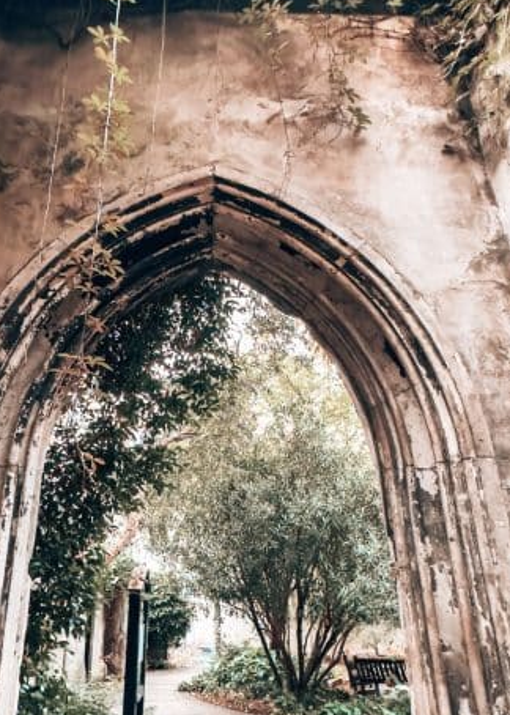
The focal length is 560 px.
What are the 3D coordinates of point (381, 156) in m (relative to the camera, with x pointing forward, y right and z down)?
(2.79, 0.58, -0.92)

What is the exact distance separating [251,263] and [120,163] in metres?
0.79

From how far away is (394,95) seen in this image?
296 centimetres

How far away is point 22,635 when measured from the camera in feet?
6.50

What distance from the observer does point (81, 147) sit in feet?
8.75

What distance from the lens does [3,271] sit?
235 centimetres

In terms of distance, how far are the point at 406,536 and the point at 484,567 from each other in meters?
0.30

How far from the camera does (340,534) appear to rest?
8050 millimetres

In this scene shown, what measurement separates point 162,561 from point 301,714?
3.24 meters

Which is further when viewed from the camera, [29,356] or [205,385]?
[205,385]

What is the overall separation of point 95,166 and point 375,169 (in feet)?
4.21

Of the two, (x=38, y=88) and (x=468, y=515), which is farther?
(x=38, y=88)

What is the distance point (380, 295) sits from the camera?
247 cm

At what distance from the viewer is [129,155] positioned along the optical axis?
2.59m

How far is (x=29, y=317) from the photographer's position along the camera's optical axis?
2.27m

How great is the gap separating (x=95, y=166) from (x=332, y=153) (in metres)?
1.10

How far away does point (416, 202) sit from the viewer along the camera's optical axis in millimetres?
2687

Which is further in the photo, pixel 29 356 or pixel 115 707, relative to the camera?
pixel 115 707

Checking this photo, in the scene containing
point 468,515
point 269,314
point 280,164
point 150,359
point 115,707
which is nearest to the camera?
point 468,515

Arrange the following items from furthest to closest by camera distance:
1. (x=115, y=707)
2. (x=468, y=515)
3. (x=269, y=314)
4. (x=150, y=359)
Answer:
(x=115, y=707) → (x=269, y=314) → (x=150, y=359) → (x=468, y=515)

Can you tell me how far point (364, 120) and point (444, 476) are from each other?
5.50 feet

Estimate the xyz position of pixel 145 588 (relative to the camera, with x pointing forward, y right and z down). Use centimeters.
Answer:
(525, -109, 230)

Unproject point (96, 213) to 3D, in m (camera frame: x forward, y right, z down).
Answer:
(2.47, -0.69, -0.62)
